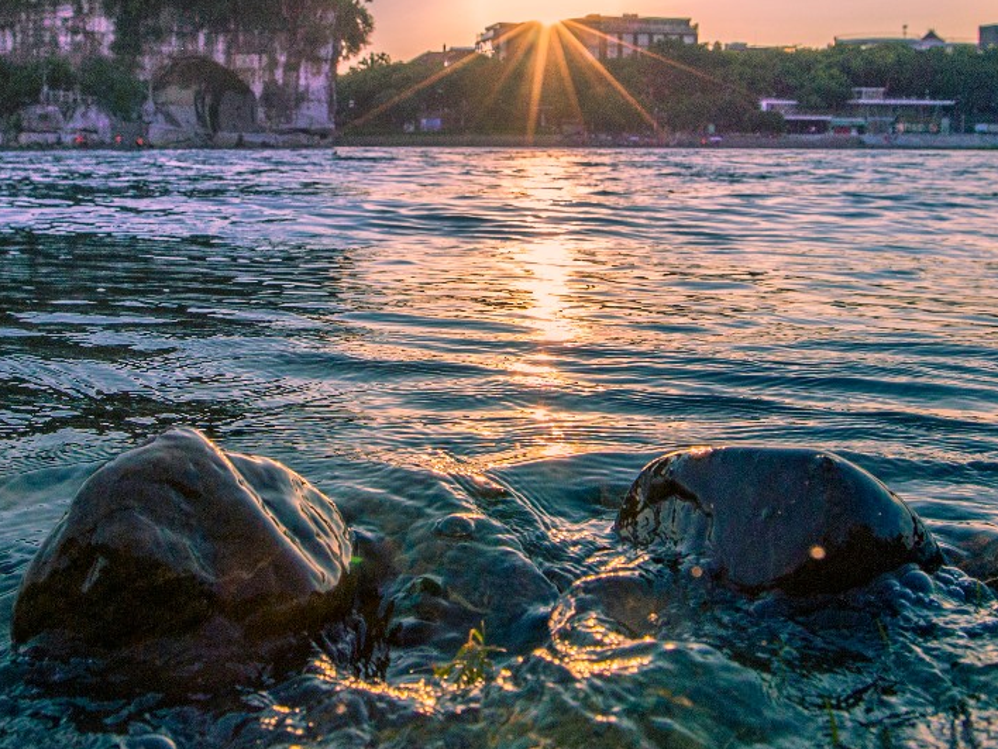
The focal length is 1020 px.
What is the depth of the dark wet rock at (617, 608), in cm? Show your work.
Edge pixels: (554, 611), (666, 614)
Actual size ≈ 29.9 cm
Size in pixels = sqrt((666 - 554)^2 + (614 - 611)^2) = 112 px
Depth = focal length * actual size / size in pixels = 1020 * 29.9 / 112 = 272.3 cm
